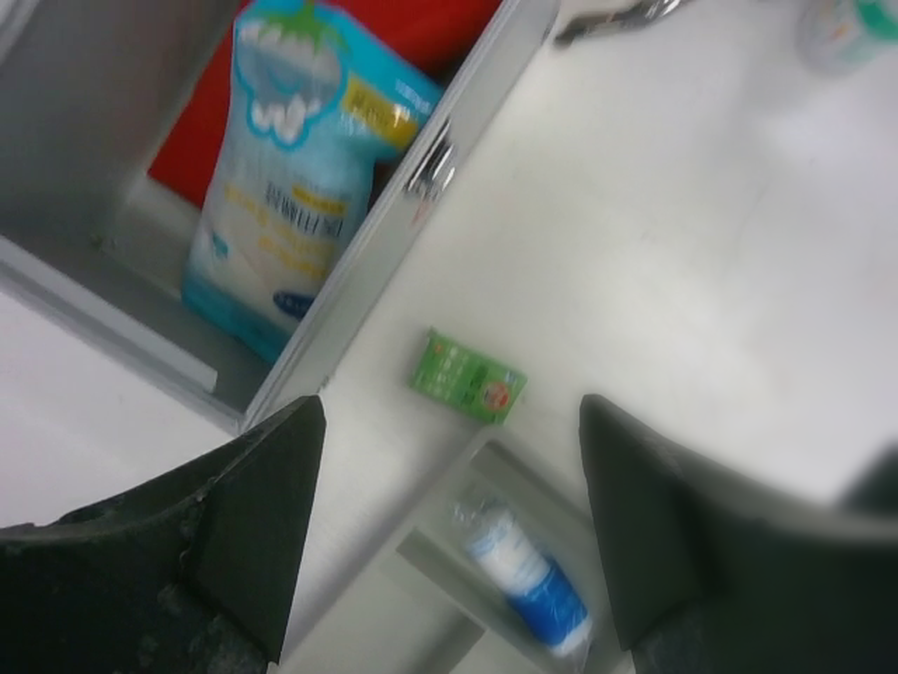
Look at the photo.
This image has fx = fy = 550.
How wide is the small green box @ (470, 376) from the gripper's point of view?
Around 3.3 cm.
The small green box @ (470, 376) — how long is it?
Around 5.6 cm.
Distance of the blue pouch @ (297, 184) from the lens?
Around 24.1 cm.
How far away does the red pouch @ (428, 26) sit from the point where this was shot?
Around 25.5 cm.
